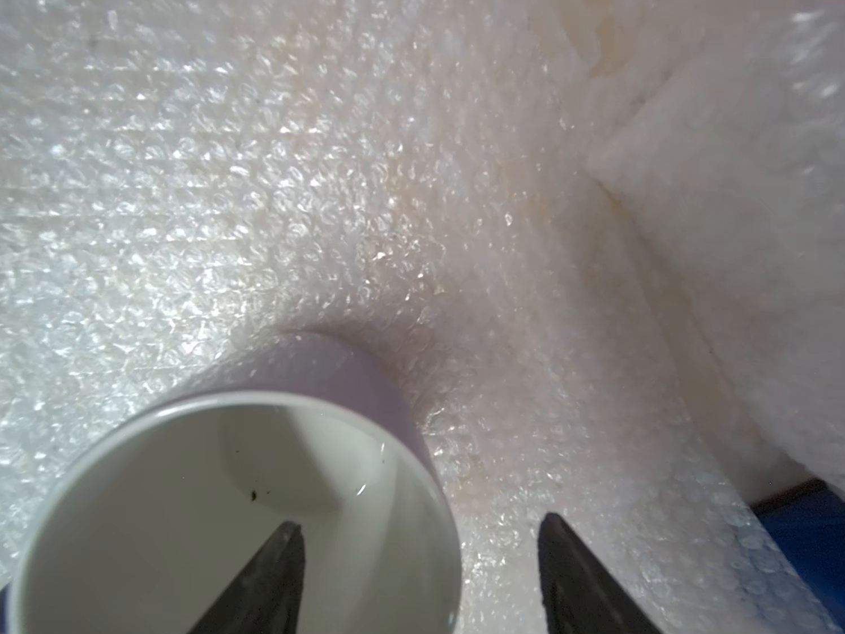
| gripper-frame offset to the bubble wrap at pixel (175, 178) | 93 mm left, 70 mm up and 86 mm forward. |
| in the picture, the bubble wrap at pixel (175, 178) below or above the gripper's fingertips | Above. |
